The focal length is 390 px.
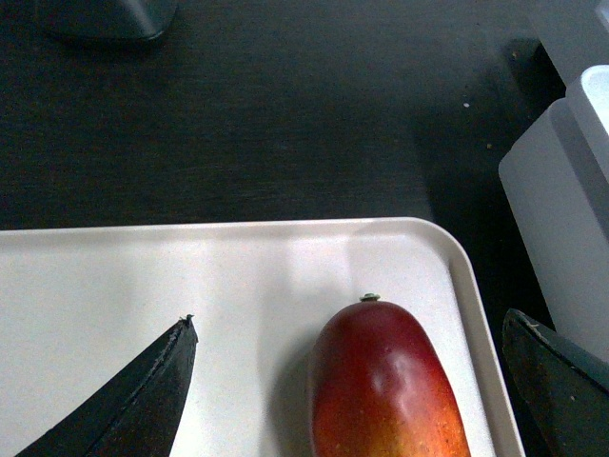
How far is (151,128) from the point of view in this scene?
0.25 m

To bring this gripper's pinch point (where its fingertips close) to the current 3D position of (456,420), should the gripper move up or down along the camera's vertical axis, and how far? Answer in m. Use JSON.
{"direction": "down", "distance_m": 0.044}

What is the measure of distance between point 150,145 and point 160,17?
0.389 ft

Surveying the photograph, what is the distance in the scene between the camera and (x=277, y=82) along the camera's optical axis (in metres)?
0.28

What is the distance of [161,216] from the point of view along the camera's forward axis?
22.2cm

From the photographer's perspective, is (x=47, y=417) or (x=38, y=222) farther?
(x=38, y=222)

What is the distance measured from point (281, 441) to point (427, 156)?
193 millimetres

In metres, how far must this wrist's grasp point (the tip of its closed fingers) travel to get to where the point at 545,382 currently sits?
0.05

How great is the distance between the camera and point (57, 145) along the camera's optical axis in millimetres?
239

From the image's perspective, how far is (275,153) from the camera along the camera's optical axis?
0.25 m

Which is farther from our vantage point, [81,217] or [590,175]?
[81,217]

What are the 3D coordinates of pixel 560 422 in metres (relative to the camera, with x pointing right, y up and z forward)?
(0.052, -0.039, 0.080)

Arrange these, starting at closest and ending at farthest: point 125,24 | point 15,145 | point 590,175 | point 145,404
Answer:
point 145,404 < point 590,175 < point 15,145 < point 125,24

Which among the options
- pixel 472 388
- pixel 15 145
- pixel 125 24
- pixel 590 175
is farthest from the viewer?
pixel 125 24

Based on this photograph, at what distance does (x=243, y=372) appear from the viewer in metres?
0.19

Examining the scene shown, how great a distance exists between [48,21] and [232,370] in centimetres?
27.9

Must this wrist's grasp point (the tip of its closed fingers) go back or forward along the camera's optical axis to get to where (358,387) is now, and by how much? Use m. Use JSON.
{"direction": "forward", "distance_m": 0.037}

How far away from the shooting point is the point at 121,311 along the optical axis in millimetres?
195

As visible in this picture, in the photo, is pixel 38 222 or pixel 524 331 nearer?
pixel 524 331

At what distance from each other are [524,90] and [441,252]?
172 mm

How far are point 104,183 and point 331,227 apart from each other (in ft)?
0.46

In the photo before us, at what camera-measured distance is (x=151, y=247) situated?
21.0 centimetres

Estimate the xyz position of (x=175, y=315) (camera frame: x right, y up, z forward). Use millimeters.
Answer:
(-71, -40, 196)

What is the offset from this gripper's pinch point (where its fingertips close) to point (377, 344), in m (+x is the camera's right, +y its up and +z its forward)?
(0.015, -0.018, 0.046)

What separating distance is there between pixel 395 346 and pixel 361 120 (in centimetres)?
17.4

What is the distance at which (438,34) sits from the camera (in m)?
0.32

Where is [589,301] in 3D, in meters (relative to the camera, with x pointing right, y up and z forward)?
(0.118, -0.027, 0.163)
